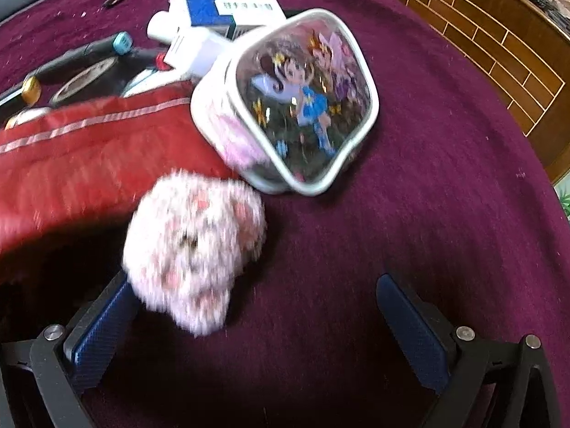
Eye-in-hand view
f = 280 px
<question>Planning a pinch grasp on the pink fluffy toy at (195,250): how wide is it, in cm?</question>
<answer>~4.6 centimetres</answer>
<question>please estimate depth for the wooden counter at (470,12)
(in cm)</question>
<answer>~49.9 centimetres</answer>
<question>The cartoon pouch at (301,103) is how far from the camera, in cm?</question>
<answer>~11.7 centimetres</answer>
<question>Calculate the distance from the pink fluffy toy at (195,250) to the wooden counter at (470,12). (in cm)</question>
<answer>~90.2 centimetres</answer>
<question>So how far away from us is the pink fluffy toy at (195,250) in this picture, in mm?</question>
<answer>~92 millimetres</answer>
